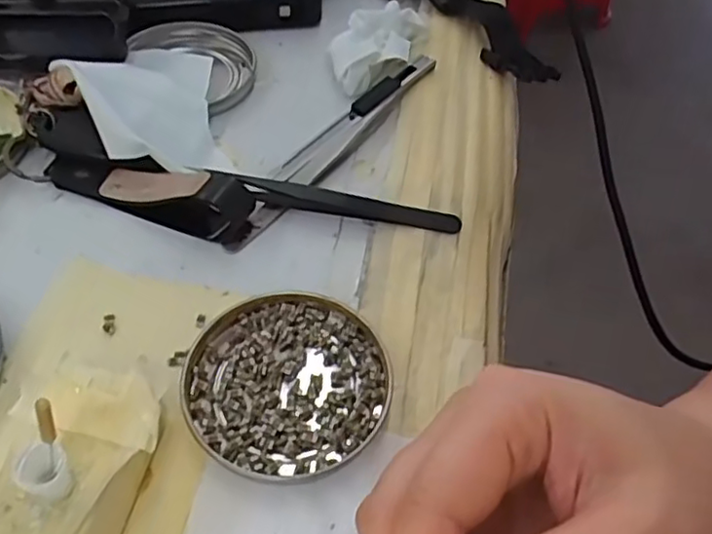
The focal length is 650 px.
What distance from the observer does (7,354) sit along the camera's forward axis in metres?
0.265

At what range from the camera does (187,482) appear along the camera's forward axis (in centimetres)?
23.7

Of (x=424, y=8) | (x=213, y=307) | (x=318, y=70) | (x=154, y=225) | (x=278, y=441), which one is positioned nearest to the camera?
(x=278, y=441)

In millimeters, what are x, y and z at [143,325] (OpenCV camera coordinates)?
(-89, 25, 275)

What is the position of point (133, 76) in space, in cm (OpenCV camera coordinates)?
(-11.8, -10.2, 34.7)

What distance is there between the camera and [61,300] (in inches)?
11.06

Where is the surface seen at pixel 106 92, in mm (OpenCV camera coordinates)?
(-124, -87, 324)

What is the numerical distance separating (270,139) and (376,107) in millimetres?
61

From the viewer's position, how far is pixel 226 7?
1.300ft

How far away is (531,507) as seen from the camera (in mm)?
184

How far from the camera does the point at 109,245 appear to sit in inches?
11.86

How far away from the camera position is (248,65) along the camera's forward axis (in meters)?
0.387

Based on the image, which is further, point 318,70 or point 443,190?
point 318,70

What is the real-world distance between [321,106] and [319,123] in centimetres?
1.3

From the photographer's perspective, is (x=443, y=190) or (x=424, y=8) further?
(x=424, y=8)

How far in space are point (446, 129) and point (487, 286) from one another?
0.349 ft

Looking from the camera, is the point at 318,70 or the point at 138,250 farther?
the point at 318,70

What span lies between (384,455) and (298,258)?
0.338 feet

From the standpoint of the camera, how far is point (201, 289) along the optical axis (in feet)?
0.946

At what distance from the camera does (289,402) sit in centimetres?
25.2

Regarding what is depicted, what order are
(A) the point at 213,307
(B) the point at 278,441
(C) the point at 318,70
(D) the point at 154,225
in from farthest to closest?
1. (C) the point at 318,70
2. (D) the point at 154,225
3. (A) the point at 213,307
4. (B) the point at 278,441

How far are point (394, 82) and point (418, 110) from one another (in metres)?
0.020

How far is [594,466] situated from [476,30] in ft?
0.980
